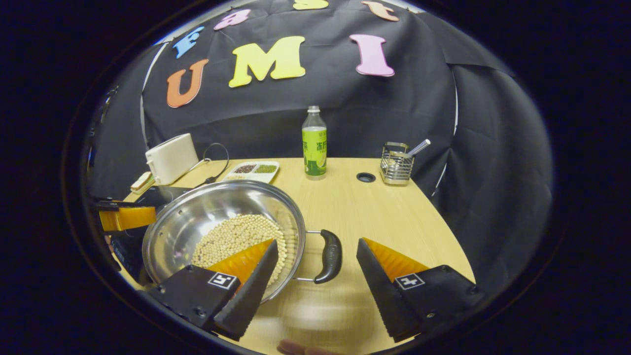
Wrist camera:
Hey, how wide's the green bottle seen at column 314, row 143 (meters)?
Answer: Close to 0.062 meters.
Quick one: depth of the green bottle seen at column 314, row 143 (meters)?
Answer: 0.382 meters, roughly.
